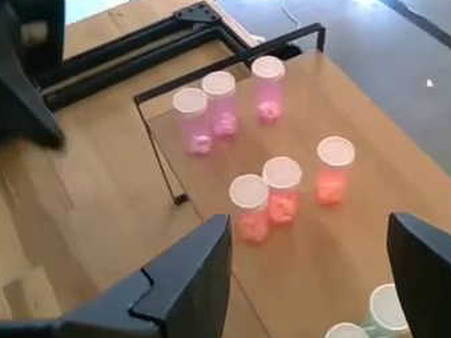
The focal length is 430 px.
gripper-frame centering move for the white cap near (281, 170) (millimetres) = 7 left, 58 down
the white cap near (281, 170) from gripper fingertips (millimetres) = 188
